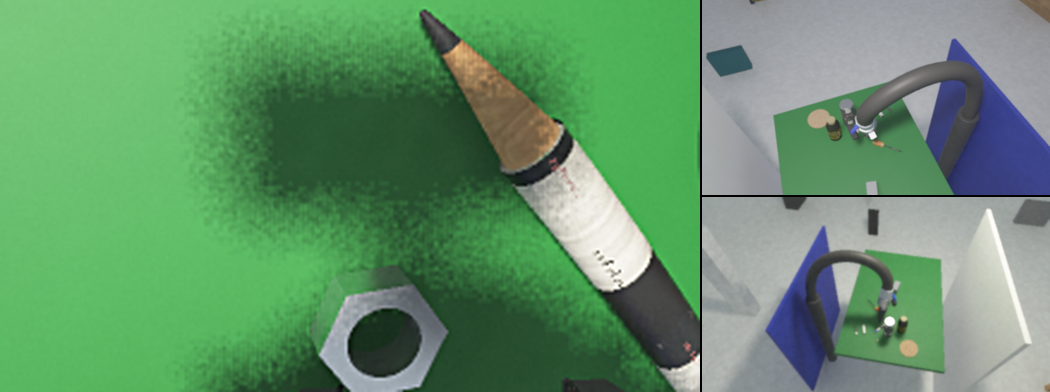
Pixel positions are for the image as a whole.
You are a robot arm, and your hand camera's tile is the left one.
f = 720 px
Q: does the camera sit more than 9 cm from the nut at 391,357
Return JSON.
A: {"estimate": true}
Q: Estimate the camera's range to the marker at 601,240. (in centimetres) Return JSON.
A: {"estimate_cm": 11.8}
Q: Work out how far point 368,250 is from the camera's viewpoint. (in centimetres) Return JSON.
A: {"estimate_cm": 12.3}
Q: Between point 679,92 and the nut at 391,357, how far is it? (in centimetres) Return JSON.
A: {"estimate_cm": 7.5}
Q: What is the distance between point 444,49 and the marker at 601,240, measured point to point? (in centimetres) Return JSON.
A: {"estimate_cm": 4.2}
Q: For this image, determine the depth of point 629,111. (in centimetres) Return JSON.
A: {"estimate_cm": 12.8}
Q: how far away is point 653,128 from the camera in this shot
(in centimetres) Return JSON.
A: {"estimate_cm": 13.0}
